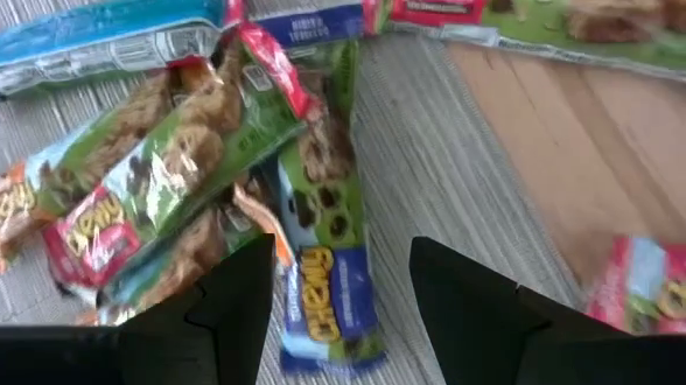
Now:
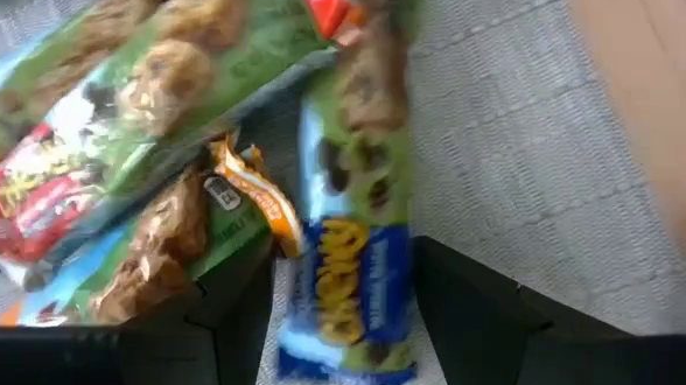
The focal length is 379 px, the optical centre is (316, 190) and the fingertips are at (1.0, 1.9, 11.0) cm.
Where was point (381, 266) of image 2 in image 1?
[347, 280]
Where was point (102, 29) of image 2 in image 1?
[131, 119]
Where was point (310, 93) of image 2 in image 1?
[283, 157]
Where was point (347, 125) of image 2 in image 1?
[309, 178]
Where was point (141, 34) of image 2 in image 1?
[169, 123]
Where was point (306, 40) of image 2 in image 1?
[286, 120]
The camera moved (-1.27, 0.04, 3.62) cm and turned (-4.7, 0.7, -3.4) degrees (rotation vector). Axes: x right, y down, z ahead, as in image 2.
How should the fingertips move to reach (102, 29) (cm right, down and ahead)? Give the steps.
Match in image 1: (131, 119)
Lens distortion: small
Without the rotation = (131, 119) rotated by (4.7, -0.7, 3.4) degrees = (127, 74)
Disparity in y = 74 − 29 = 45 px
Pixels from centre = 74 − 190 = -116 px
Depth = (focal length × move down − pixels from centre × move ahead) ÷ disparity = (379 × 0.04 − (-116) × 3.62) ÷ 45 = (15.16 − (-419.92)) ÷ 45 = 435.08 ÷ 45 = 9.7 cm
Right of the camera ≈ -5.6 cm
Down from the camera ≈ -4.2 cm
From the fingertips = (right, down, depth) − fingertips = (-5.6, -4.2, 9.7) − (1.0, 1.9, 11.0) = (-6.6, -6.1, -1.3) cm
Would closing now pinch that exact spot? no
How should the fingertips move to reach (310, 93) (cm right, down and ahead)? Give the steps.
Match in image 1: (283, 157)
Lens distortion: small
Without the rotation = (283, 157) rotated by (4.7, -0.7, 3.4) degrees = (281, 123)
Disparity in y = 123 − 93 = 30 px
Pixels from centre = 123 − 190 = -67 px
Depth = (focal length × move down − pixels from centre × move ahead) ÷ disparity = (379 × 0.04 − (-67) × 3.62) ÷ 30 = (15.16 − (-242.54)) ÷ 30 = 257.7 ÷ 30 = 8.6 cm
Right of the camera = (x − centre x) × depth ÷ focal length = (310 − 316) × 8.6 ÷ 379 = -0.1 cm
Down from the camera = (y − centre y) × depth ÷ focal length = (93 − 190) × 8.6 ÷ 379 = -2.2 cm
From the fingertips = (right, down, depth) − fingertips = (-0.1, -2.2, 8.6) − (1.0, 1.9, 11.0) = (-1.1, -4.1, -2.4) cm
Would closing now pinch that exact spot? no
